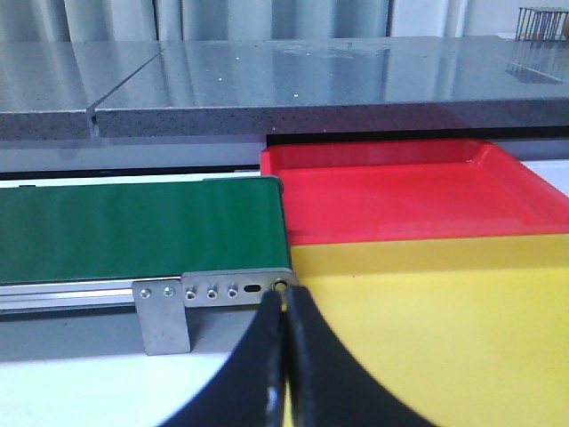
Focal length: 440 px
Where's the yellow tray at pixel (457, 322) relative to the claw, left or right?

The yellow tray at pixel (457, 322) lies to the gripper's right.

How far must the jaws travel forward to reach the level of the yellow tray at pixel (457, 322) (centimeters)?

Along the tool axis, the yellow tray at pixel (457, 322) sits beyond the tool tip by 19.8 cm.

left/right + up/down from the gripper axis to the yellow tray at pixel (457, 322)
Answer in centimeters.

The sideways and vertical offset from the gripper's axis to the yellow tray at pixel (457, 322) is 13.5 cm to the right and 14.1 cm down.

